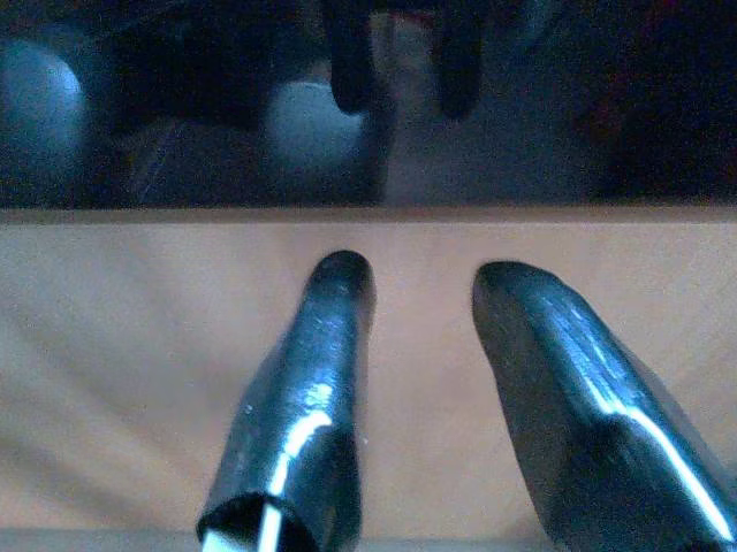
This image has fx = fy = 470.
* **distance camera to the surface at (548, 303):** 70 mm
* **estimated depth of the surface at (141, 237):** 189 mm
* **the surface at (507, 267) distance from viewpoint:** 87 mm
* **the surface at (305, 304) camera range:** 73 mm
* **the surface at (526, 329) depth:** 69 mm
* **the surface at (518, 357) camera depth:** 73 mm
